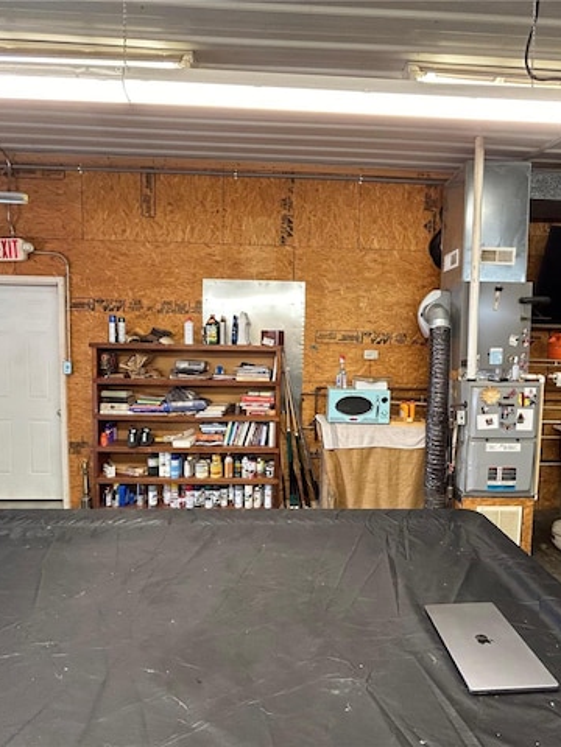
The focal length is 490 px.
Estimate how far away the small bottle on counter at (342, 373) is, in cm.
425.4
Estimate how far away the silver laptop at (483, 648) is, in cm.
122.4
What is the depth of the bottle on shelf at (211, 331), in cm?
407.0
